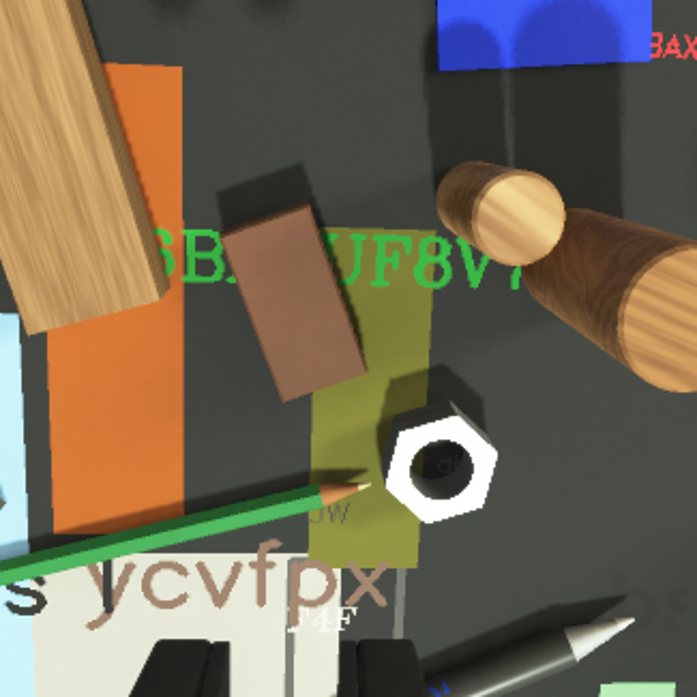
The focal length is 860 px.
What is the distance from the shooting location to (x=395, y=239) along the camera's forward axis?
0.27 meters

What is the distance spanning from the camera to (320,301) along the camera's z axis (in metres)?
0.26

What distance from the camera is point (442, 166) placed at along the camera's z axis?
0.27 m

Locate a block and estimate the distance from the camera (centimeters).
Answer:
(294, 301), 25.7 centimeters

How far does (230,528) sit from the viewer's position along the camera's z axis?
283mm

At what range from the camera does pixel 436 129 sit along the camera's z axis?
0.26m

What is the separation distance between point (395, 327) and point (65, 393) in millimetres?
107

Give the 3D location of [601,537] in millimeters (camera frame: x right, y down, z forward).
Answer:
(88, 65, 301)

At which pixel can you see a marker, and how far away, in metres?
(513, 668), 0.297 metres

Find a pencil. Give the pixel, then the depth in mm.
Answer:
(146,537), 282 mm

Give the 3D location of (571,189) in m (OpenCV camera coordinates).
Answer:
(0.071, -0.050, 0.270)

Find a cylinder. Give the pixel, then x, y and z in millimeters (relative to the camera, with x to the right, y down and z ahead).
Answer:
(650, 299), at (67, -11, 189)

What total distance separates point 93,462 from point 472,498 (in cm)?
12.3

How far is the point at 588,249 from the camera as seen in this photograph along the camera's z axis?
22.1 cm

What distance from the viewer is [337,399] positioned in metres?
0.28

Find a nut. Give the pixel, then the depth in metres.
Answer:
(449,487), 0.283 metres

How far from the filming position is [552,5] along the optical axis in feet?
0.83
